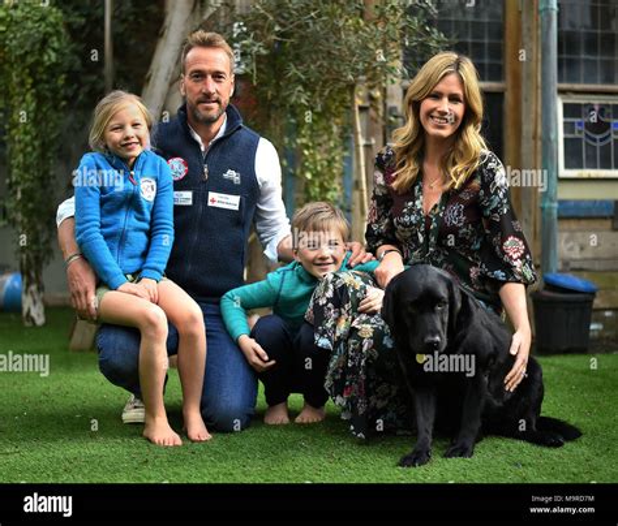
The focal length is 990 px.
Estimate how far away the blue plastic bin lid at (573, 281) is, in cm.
635.2
